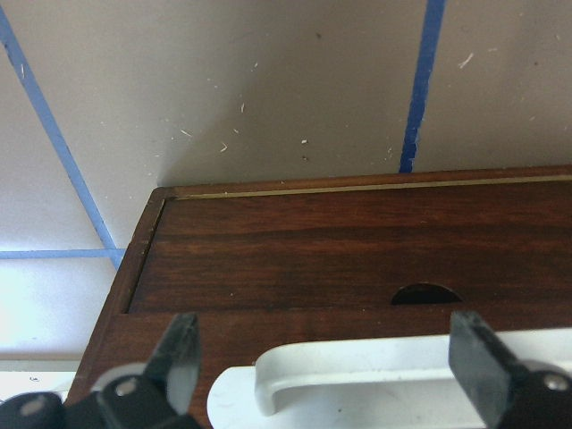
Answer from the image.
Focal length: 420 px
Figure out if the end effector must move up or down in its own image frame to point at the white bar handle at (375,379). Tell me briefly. Down from the camera's view.
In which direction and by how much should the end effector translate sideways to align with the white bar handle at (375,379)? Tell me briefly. 2.1 centimeters to the right, more or less.
